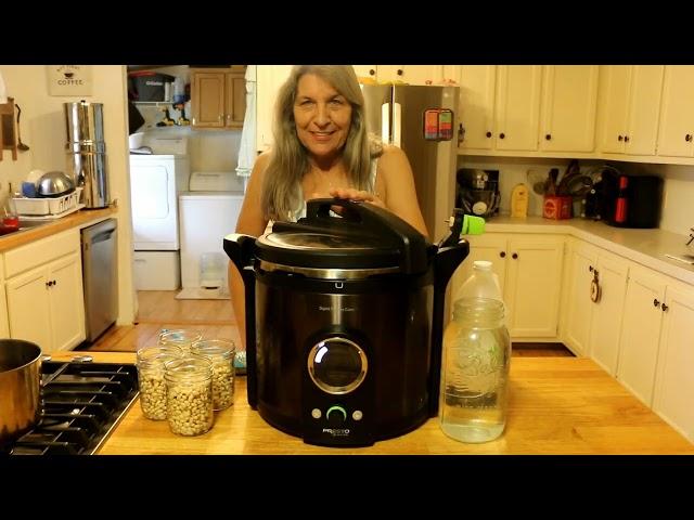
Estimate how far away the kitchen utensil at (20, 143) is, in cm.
408.6
